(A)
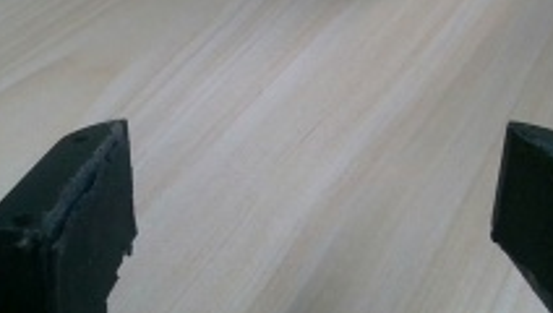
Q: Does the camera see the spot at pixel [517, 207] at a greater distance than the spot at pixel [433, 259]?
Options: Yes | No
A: No
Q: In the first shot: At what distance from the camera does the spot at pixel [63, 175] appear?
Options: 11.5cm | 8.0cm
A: 8.0cm
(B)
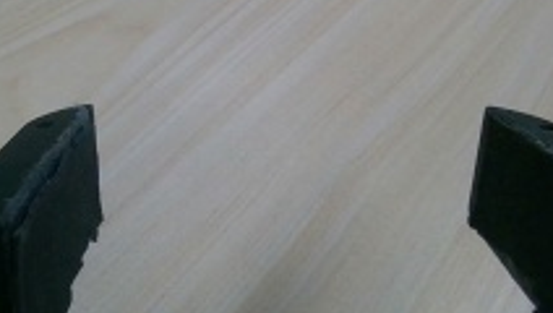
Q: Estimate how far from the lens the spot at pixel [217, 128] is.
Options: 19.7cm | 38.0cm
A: 19.7cm
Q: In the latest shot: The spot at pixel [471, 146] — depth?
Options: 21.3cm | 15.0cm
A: 21.3cm
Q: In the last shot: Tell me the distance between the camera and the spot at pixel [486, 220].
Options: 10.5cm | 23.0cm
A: 10.5cm
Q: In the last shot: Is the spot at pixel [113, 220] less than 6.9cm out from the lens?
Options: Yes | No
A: No
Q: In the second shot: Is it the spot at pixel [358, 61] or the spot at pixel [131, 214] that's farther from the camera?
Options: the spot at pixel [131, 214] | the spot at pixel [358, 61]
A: the spot at pixel [358, 61]
